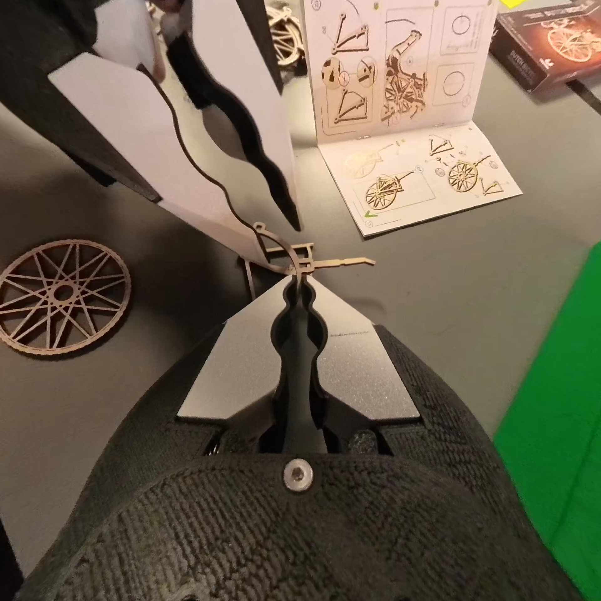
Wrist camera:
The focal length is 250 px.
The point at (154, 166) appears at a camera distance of 3.7 in.
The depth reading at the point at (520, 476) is 4.8 in.
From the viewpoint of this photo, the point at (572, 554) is 3.4 in away.
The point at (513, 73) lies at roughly 10.9 in from the camera.
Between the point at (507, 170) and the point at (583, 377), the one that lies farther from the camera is the point at (507, 170).
